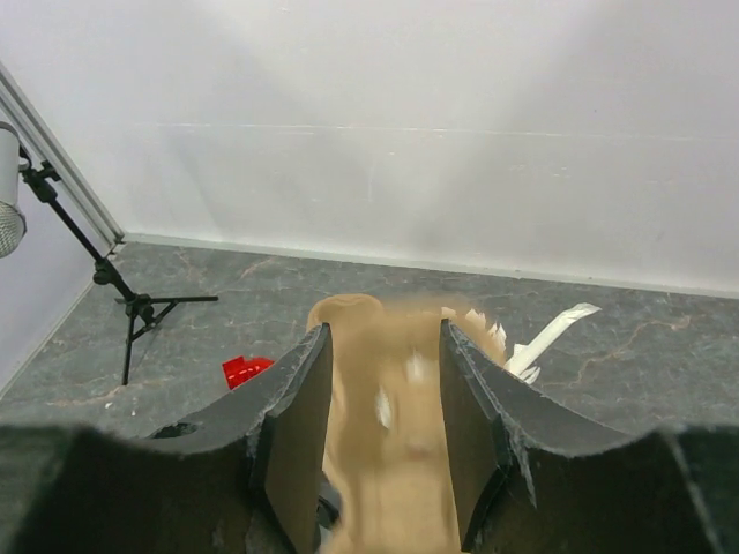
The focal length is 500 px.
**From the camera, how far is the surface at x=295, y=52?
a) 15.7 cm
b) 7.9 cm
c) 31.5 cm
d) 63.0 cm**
d) 63.0 cm

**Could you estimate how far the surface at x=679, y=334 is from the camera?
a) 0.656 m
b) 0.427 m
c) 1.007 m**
a) 0.656 m

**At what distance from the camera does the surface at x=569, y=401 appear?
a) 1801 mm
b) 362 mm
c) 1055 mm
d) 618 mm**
d) 618 mm

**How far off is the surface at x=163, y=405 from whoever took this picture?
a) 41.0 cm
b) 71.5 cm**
b) 71.5 cm

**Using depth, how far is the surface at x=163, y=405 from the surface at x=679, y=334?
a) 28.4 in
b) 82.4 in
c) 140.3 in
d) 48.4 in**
a) 28.4 in

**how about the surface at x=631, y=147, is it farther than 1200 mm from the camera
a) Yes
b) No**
b) No

